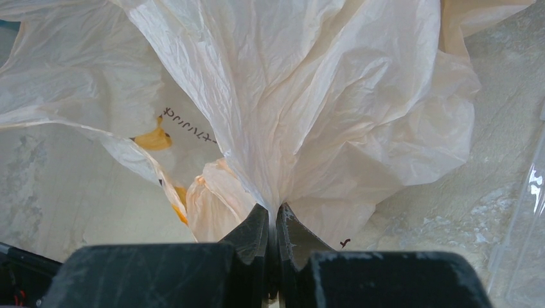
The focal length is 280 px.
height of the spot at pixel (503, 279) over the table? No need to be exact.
~0.00 m

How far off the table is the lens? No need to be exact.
~0.26 m

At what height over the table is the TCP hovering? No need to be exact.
~0.12 m

